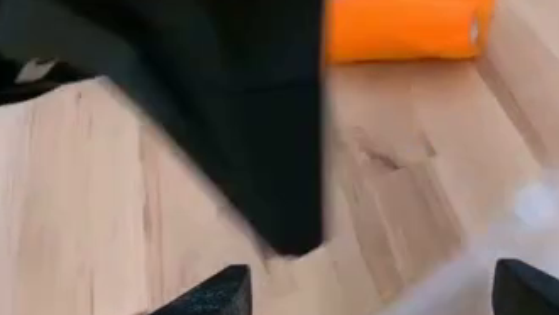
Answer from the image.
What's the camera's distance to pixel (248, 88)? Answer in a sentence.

It's 4.2 inches away.

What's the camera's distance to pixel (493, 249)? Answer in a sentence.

It's 10.0 inches away.

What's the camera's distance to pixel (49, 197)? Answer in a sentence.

It's 15.1 inches away.

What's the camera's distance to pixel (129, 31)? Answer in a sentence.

It's 4.6 inches away.

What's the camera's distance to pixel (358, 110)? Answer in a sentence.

It's 13.4 inches away.

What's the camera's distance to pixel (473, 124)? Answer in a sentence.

It's 12.0 inches away.

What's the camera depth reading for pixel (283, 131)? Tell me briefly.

Somewhere near 4.4 inches.

